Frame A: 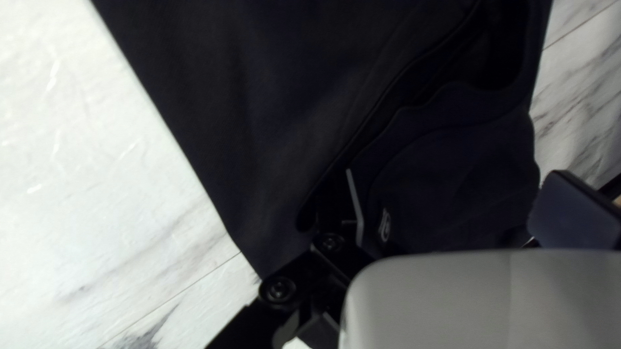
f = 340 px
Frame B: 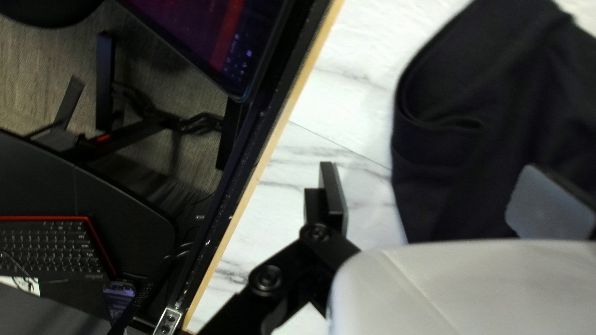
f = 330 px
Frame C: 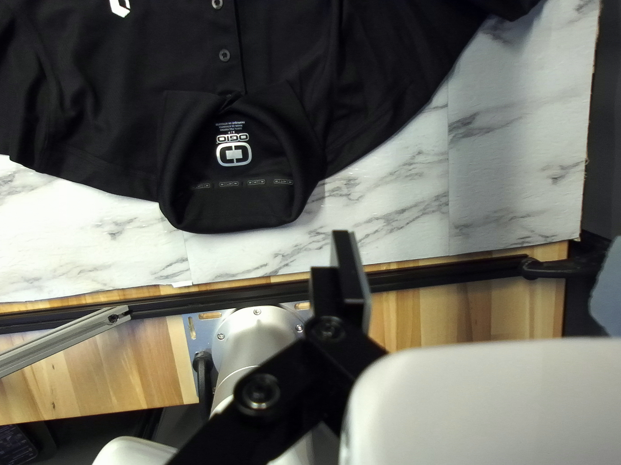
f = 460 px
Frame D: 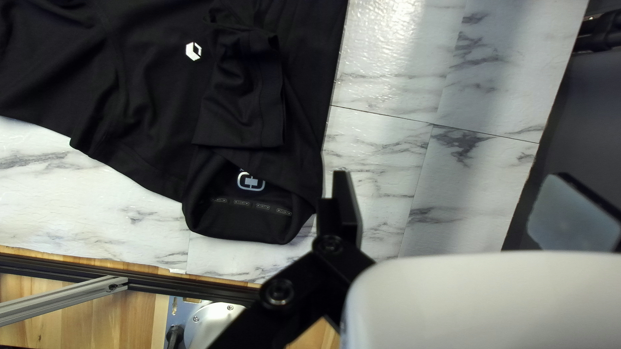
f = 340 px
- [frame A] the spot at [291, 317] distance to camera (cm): 9.2
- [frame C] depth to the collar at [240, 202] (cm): 49.4
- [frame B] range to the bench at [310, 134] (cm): 22.7
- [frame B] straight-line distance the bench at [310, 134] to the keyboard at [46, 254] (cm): 61.4
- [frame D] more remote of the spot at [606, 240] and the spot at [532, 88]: spot at [532, 88]
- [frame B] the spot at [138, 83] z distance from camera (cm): 113.9
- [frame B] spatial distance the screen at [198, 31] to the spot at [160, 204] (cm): 101.4
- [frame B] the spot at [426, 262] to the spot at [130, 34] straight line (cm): 122.5
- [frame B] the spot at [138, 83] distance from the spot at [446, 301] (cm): 125.4
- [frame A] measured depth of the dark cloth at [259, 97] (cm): 14.7
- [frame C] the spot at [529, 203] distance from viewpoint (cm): 53.4
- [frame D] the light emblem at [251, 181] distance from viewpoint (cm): 46.7
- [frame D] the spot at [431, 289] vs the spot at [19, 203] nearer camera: spot at [431, 289]
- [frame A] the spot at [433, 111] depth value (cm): 19.4
